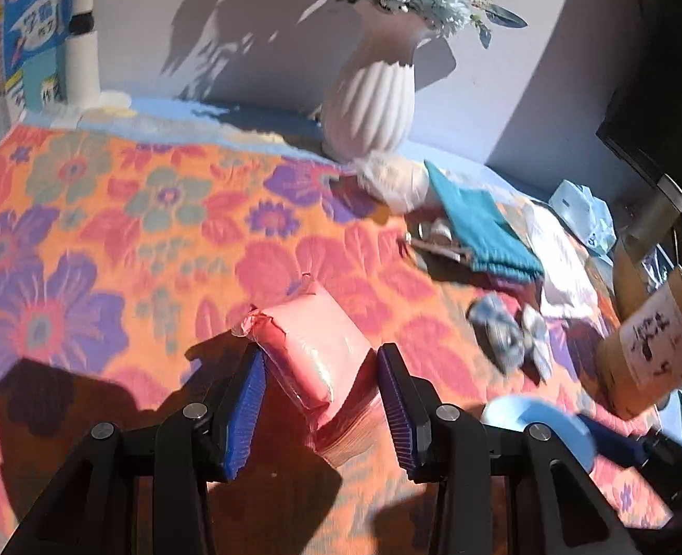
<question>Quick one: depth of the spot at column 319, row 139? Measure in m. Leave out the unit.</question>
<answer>0.341</answer>
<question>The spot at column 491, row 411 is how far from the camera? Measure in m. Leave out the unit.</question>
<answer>0.126</answer>
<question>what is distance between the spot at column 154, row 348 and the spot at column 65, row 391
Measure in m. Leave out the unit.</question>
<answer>0.056</answer>
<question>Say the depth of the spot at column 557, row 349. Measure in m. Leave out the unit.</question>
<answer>0.219</answer>
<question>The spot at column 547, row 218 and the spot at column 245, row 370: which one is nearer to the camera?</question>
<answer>spot at column 245, row 370</answer>
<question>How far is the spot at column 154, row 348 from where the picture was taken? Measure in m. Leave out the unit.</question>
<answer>0.138</answer>
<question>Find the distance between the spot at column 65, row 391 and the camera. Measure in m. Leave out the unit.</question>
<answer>0.104</answer>
